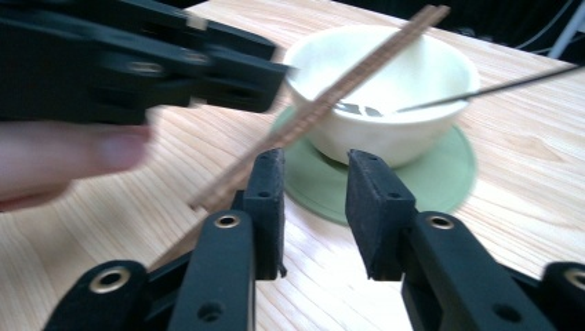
Please tell me the depth of the surface at 351,119 as seen from the camera. (in inches) Round it. Leave out the unit. Answer: 6
The green saucer at 427,171 — depth? (in inches) Round it. Leave out the unit. Answer: 9
What's the distance from my viewpoint to the surface at 560,182? (in inches) Round it. Leave out the unit. Answer: 8
What's the depth to the metal spoon at 512,84? (in inches) Round it. Leave out the unit. Answer: 6
What's the 3D distance the green saucer at 427,171 to the cream bowl at 385,130? (in inches) Round it. Leave out the unit. Answer: 3
Tell me by how much the cream bowl at 385,130 is farther from the camera than the surface at 80,40. (in inches) Round it. Leave out the unit. Answer: 3
